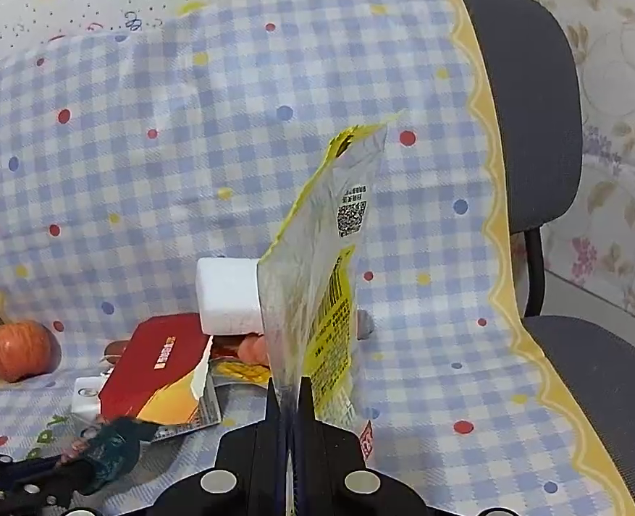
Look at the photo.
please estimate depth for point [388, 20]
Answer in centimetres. 41
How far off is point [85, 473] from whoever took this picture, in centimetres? 21
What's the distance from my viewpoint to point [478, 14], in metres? 0.40
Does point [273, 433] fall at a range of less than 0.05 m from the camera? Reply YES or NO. NO
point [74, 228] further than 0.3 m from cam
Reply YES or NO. YES
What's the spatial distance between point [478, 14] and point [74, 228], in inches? 19
